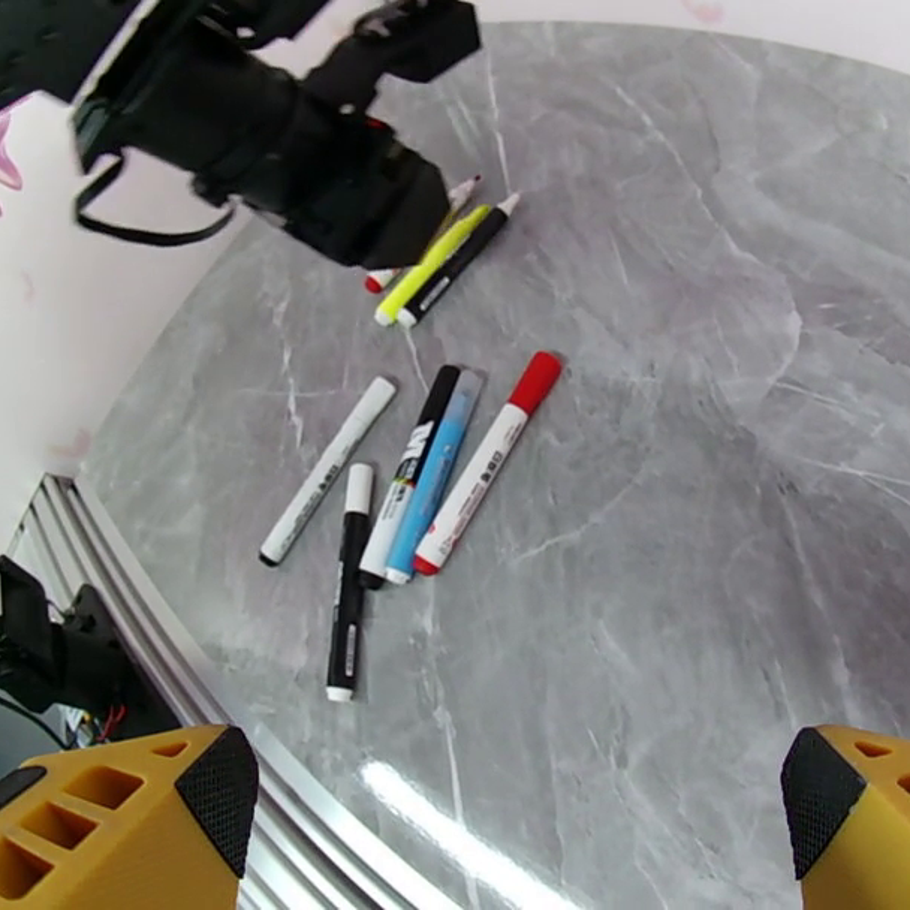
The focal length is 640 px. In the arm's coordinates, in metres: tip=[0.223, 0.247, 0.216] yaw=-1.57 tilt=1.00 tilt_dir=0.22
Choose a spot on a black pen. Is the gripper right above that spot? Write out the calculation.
Black pen: pixel (439, 282)
Going straight down, the gripper lands at: (669, 761)
Offset right in the picture ≈ -0.125 m
Offset up in the picture ≈ 0.317 m
Picture right, in the arm's axes = (cos(yaw), sin(yaw)) = (cos(-1.57), sin(-1.57)) = (0.001, -1.000)
Picture up, in the arm's axes = (-sin(yaw), cos(yaw)) = (1.000, 0.001)
Move = offset right × picture right + offset up × picture up = -0.125 × (0.001, -1.000) + 0.317 × (1.000, 0.001) = (0.317, 0.125) m
New position = tip + move = (0.223, 0.247) + (0.317, 0.125) = (0.540, 0.372) m
Length of the move = √(0.317² + 0.125²) = 0.341 m
Lined up (within 0.02 m)? 0.341 ≥ 0.02, so no
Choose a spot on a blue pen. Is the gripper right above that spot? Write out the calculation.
Blue pen: pixel (448, 440)
Going straight down, the gripper lands at: (669, 761)
Offset right in the picture ≈ -0.112 m
Offset up in the picture ≈ 0.186 m
Picture right, in the arm's axes = (cos(yaw), sin(yaw)) = (cos(-1.57), sin(-1.57)) = (0.001, -1.000)
Picture up, in the arm's axes = (-sin(yaw), cos(yaw)) = (1.000, 0.001)
Move = offset right × picture right + offset up × picture up = -0.112 × (0.001, -1.000) + 0.186 × (1.000, 0.001) = (0.186, 0.112) m
New position = tip + move = (0.223, 0.247) + (0.186, 0.112) = (0.409, 0.359) m
Length of the move = √(0.186² + 0.112²) = 0.217 m
Lined up (within 0.02 m)? 0.217 ≥ 0.02, so no
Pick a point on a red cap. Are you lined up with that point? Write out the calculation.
Red cap: pixel (544, 371)
Going straight down, the gripper lands at: (669, 761)
Offset right in the picture ≈ -0.051 m
Offset up in the picture ≈ 0.219 m
Picture right, in the arm's axes = (cos(yaw), sin(yaw)) = (cos(-1.57), sin(-1.57)) = (0.001, -1.000)
Picture up, in the arm's axes = (-sin(yaw), cos(yaw)) = (1.000, 0.001)
Move = offset right × picture right + offset up × picture up = -0.051 × (0.001, -1.000) + 0.219 × (1.000, 0.001) = (0.219, 0.051) m
New position = tip + move = (0.223, 0.247) + (0.219, 0.051) = (0.442, 0.298) m
Length of the move = √(0.219² + 0.051²) = 0.225 m
Lined up (within 0.02 m)? 0.225 ≥ 0.02, so no
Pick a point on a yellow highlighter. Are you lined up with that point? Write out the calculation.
Yellow highlighter: pixel (385, 315)
Going straight down, the gripper lands at: (669, 761)
Offset right in the picture ≈ -0.166 m
Offset up in the picture ≈ 0.298 m
Picture right, in the arm's axes = (cos(yaw), sin(yaw)) = (cos(-1.57), sin(-1.57)) = (0.001, -1.000)
Picture up, in the arm's axes = (-sin(yaw), cos(yaw)) = (1.000, 0.001)
Move = offset right × picture right + offset up × picture up = -0.166 × (0.001, -1.000) + 0.298 × (1.000, 0.001) = (0.298, 0.166) m
New position = tip + move = (0.223, 0.247) + (0.298, 0.166) = (0.521, 0.413) m
Length of the move = √(0.298² + 0.166²) = 0.341 m
Lined up (within 0.02 m)? 0.341 ≥ 0.02, so no
